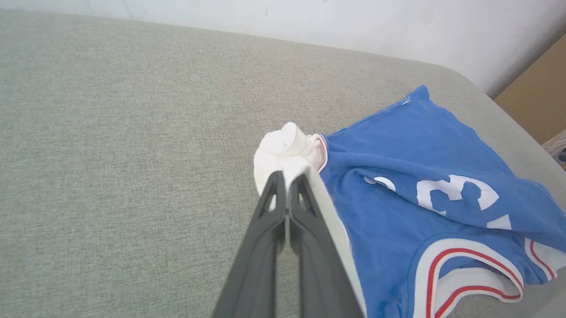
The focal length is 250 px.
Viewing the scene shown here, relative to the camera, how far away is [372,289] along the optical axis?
0.652 feet

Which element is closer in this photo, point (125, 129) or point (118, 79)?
point (125, 129)

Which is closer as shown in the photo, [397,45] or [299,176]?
[299,176]

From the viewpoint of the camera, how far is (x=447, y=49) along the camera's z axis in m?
0.754

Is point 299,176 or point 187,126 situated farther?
point 187,126

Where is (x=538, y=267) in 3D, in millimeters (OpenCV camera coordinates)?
(294, 125, 261)

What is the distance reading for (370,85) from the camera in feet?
1.356

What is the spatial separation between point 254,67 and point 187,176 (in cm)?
19.9

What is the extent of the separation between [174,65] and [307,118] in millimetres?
169

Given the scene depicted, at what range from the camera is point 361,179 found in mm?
256

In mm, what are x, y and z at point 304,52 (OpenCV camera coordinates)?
(38, -184, 436)

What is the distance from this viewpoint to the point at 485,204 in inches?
9.78

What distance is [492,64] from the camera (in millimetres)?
870

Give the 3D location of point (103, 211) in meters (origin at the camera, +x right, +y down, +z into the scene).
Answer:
(-0.128, 0.038, 0.184)

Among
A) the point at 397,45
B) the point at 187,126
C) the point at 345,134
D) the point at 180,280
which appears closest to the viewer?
the point at 180,280

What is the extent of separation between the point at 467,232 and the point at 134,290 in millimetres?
309

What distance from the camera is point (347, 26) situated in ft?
1.998

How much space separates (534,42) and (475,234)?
1.043 m

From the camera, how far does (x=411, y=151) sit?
0.307 meters

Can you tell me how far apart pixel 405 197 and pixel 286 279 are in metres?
0.150

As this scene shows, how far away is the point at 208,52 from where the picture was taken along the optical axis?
345mm

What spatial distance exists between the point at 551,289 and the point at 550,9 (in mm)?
965

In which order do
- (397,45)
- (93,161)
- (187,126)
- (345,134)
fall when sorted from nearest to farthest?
(93,161), (187,126), (345,134), (397,45)
